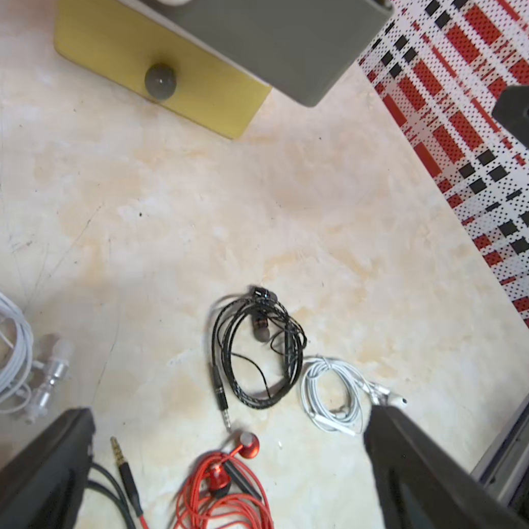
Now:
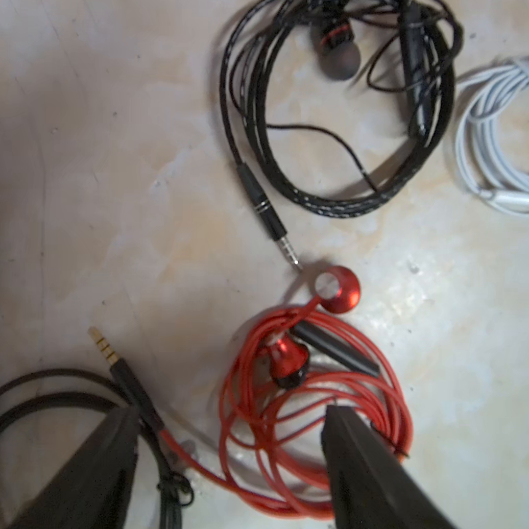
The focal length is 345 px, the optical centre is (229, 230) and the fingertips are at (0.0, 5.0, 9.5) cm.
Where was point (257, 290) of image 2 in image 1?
[207, 438]
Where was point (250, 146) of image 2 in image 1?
[221, 359]
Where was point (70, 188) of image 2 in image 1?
[127, 350]
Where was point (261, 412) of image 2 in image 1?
[200, 510]
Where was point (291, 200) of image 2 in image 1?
[233, 391]
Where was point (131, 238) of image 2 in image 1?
[150, 388]
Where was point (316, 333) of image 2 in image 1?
[234, 469]
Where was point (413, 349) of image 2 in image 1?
[277, 494]
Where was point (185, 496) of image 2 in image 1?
out of view
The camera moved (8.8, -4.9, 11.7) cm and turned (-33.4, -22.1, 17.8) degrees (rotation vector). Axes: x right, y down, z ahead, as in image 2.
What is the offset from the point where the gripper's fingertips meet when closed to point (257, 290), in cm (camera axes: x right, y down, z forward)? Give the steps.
In image 1: (207, 438)
Lens distortion: small
With the camera's turn undone = (207, 438) rotated by (33.4, 22.1, -17.8) degrees = (370, 199)
Parallax in x = 370 − 257 = 113 px
Pixels from centre = 370 − 229 = 141 px
Depth = (focal length × move right − pixels from centre × move ahead) ÷ parallax = (345 × 8.8 − 141 × 11.7) ÷ 113 = (3036 − 1649.7) ÷ 113 = 1386.3 ÷ 113 = 12.3 cm
Right of the camera = (x − centre x) × depth ÷ focal length = (257 − 229) × 12.3 ÷ 345 = 1.0 cm
Down from the camera = (y − centre y) × depth ÷ focal length = (290 − 230) × 12.3 ÷ 345 = 2.1 cm
Offset = (right, down, depth) − fingertips = (1.0, 2.1, 12.3) − (0.0, 5.0, 9.5) = (1.0, -2.9, 2.8) cm
Is that point where the fingertips would close? no
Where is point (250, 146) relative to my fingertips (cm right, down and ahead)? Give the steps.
In image 1: (221, 359)
Lens distortion: small
With the camera's turn undone = (221, 359) rotated by (33.4, 22.1, -17.8) degrees = (369, 127)
Parallax in x = 369 − 250 = 119 px
Pixels from centre = 369 − 229 = 140 px
Depth = (focal length × move right − pixels from centre × move ahead) ÷ parallax = (345 × 8.8 − 140 × 11.7) ÷ 119 = (3036 − 1638) ÷ 119 = 1398 ÷ 119 = 11.7 cm
Right of the camera ≈ 0.7 cm
Down from the camera ≈ -2.7 cm
Offset = (right, down, depth) − fingertips = (0.7, -2.7, 11.7) − (0.0, 5.0, 9.5) = (0.7, -7.7, 2.2) cm
Is that point where the fingertips would close? no
